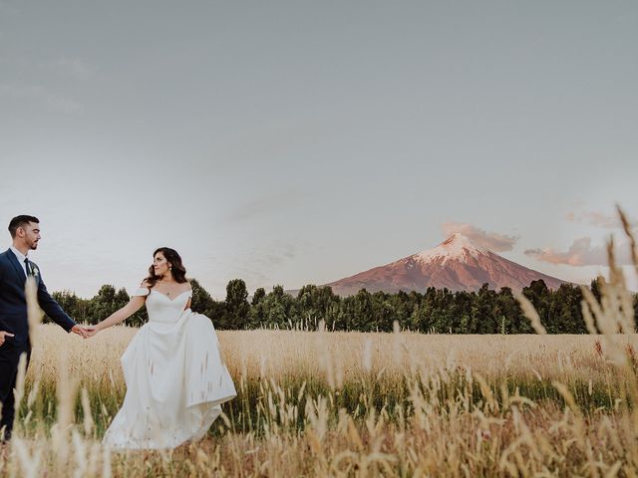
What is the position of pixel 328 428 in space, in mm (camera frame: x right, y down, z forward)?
(96, 1932, 5477)

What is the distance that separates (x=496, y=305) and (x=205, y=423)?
35.5 meters

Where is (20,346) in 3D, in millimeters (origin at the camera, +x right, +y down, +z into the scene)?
(-3250, 1166, 5859)

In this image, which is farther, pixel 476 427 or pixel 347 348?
pixel 347 348

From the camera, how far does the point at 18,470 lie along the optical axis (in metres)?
3.81

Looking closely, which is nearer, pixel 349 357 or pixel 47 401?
pixel 47 401

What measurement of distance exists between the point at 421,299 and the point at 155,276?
35.3 metres

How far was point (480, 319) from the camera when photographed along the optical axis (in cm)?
3894

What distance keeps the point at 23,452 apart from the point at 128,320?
124ft

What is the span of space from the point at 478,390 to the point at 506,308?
105 ft

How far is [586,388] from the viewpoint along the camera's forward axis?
9.54 m

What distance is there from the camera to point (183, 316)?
6.52 meters

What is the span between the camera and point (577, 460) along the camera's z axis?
3.53 metres

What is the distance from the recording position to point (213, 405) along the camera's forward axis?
616 centimetres

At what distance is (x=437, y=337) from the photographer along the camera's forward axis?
2258 centimetres

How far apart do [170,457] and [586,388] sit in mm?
8133

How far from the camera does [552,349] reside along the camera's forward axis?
14.1 m

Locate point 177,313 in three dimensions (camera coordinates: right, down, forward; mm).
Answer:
(-1712, 902, 6535)

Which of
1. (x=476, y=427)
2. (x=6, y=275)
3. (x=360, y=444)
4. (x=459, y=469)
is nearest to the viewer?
(x=360, y=444)

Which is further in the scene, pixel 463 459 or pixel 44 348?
pixel 44 348

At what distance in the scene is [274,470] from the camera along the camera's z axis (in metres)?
3.46

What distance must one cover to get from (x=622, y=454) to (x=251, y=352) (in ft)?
30.3

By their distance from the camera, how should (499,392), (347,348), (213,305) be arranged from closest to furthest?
(499,392), (347,348), (213,305)
